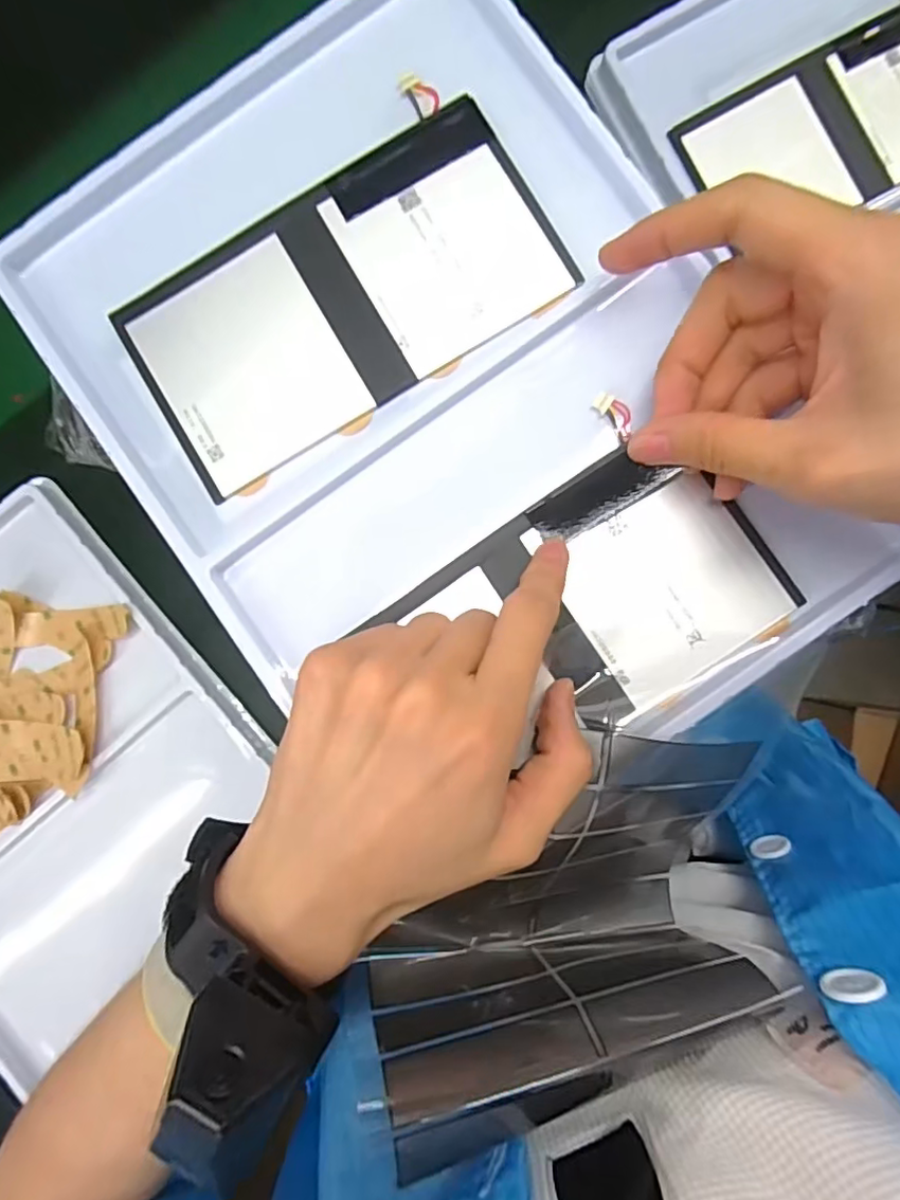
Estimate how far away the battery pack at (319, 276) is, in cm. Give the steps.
Opposite edges: (164, 416), (530, 190)
Real size ≈ 17.7 cm
Size in pixels = √((530 - 164)² + (416 - 190)²) = 430 px
Focal length ≈ 620 px
Distance = focal length × real size / size in pixels = 620 × 17.7 / 430 = 25.5 cm
